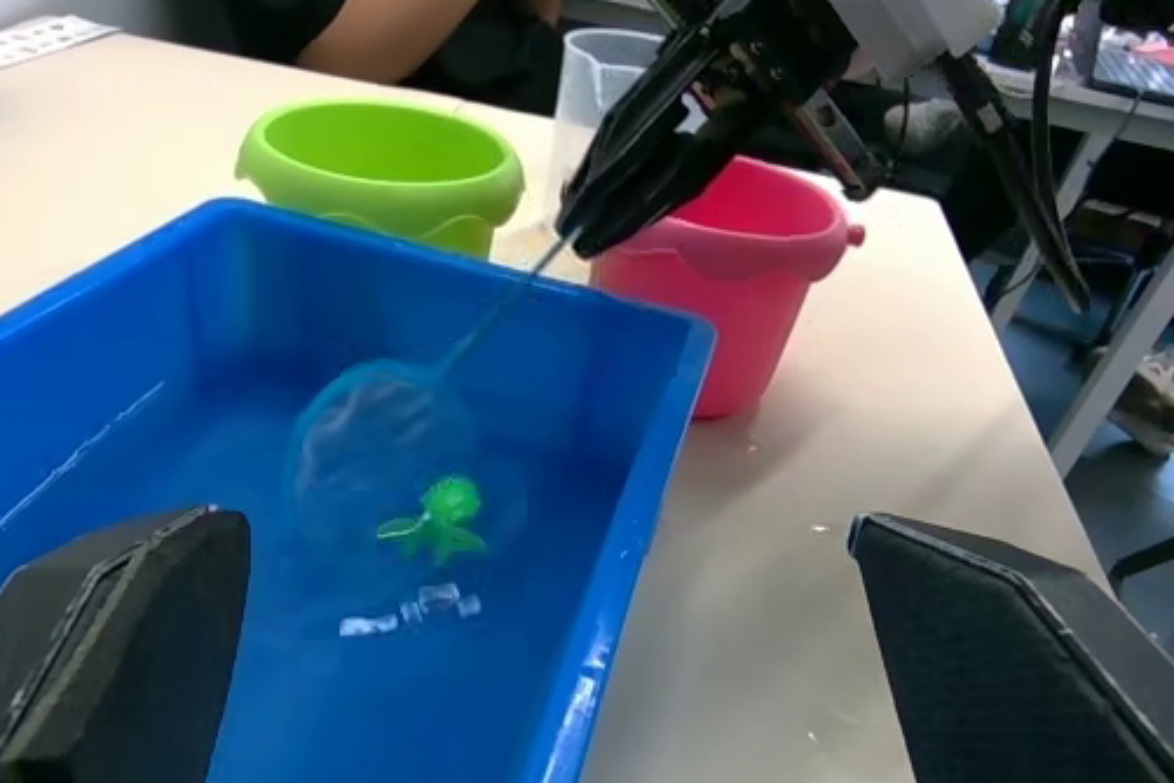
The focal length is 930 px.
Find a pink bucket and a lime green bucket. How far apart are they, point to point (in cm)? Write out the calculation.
Pink bucket: pixel (739, 256), depth ≈ 35.4 cm
Lime green bucket: pixel (383, 186), depth ≈ 36.5 cm
Gap in the image plane ≈ 14.1 cm
Depth gap = 36.5 - 35.4 = 1.1 cm
Total distance = √(gap in the image plane² + depth gap²) = √(14.1² + 1.1²) = 14.1 cm
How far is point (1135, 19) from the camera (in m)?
0.335
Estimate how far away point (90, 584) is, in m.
0.071
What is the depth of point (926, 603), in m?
0.086
